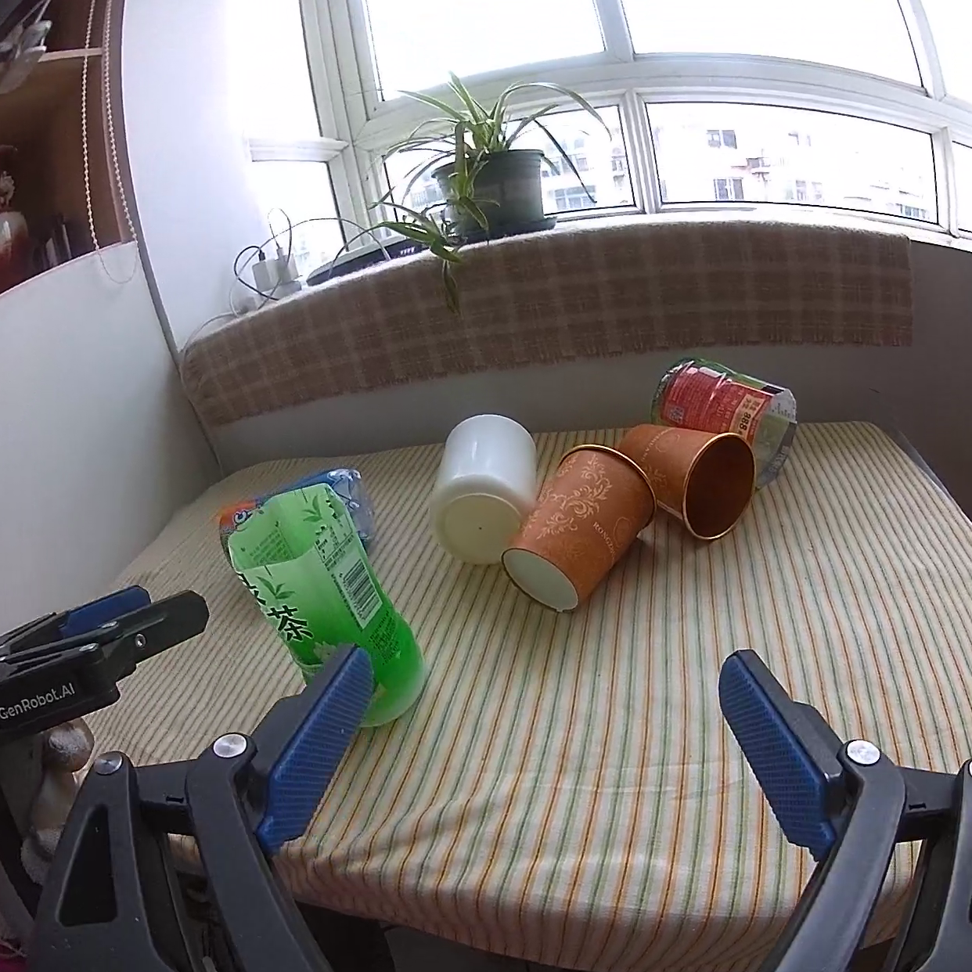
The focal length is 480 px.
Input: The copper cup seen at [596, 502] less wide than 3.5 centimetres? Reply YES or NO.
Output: NO.
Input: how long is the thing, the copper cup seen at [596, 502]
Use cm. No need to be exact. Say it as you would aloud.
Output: Ten centimetres.
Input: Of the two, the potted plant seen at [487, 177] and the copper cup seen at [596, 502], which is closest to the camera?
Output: The copper cup.
